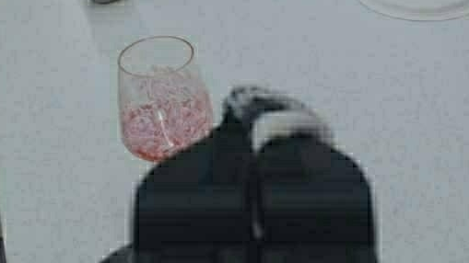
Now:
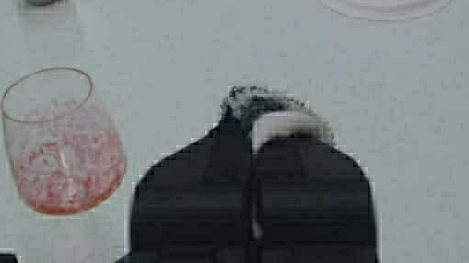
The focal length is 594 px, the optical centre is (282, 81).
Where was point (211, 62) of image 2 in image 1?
[264, 54]
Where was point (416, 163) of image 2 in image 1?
[457, 143]
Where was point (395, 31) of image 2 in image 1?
[433, 30]
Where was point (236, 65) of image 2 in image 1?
[287, 58]
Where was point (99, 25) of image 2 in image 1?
[158, 21]
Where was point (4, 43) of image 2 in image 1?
[73, 36]
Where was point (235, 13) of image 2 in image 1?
[283, 12]
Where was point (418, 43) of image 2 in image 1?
[455, 41]
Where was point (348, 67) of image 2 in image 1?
[391, 61]
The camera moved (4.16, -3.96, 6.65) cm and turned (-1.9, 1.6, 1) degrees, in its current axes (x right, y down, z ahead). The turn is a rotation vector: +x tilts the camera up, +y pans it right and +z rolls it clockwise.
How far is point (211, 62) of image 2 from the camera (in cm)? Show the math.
Match in image 1: (264, 54)
Lens distortion: small
With the camera's turn undone = (264, 54) rotated by (1.9, -1.6, -1) degrees = (247, 35)
Parallax in x = 247 − 211 = 36 px
Pixels from centre = 247 − 282 = -35 px
Depth = (focal length × move right − pixels from centre × move ahead) / parallax = (594 × 4.16 − (-35) × 6.65) / 36 = (2471.04 − (-232.75)) / 36 = 2703.79 / 36 = 75.1 cm
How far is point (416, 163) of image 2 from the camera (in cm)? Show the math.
Match in image 1: (457, 143)
Lens distortion: small
With the camera's turn undone = (457, 143) rotated by (1.9, -1.6, -1) degrees = (440, 120)
Parallax in y = 120 − 163 = -43 px
Pixels from centre = 120 − 81 = 39 px
Depth = (focal length × move down − pixels from centre × move ahead) / parallax = (594 × (-3.96) − 39 × 6.65) / (-43) = (-2352.24 − 259.35) / (-43) = -2611.59 / (-43) = 60.7 cm
